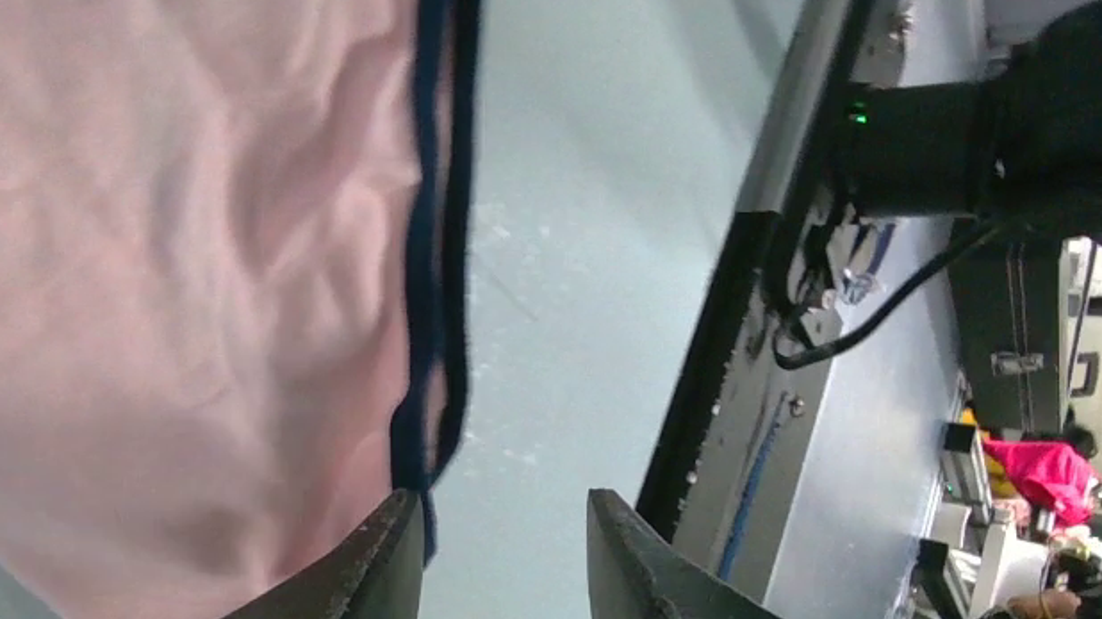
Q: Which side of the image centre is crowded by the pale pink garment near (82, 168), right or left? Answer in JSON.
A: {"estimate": "left"}
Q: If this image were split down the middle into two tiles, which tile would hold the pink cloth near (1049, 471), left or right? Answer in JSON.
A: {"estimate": "right"}
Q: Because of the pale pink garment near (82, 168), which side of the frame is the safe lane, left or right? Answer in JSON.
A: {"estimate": "right"}
